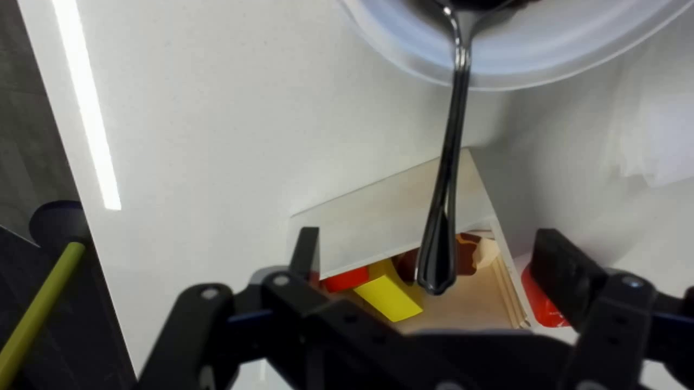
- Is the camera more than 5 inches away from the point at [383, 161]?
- yes
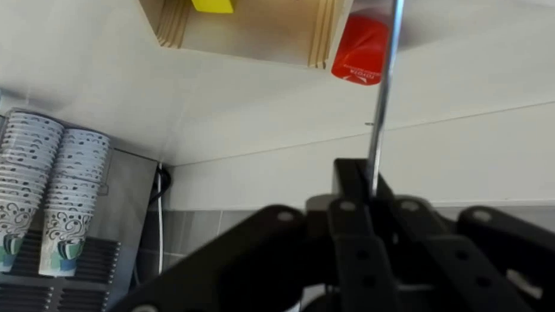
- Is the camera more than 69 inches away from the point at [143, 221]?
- no
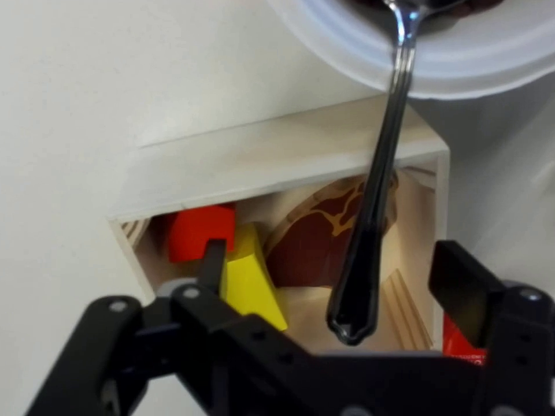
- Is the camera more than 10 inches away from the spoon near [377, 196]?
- no
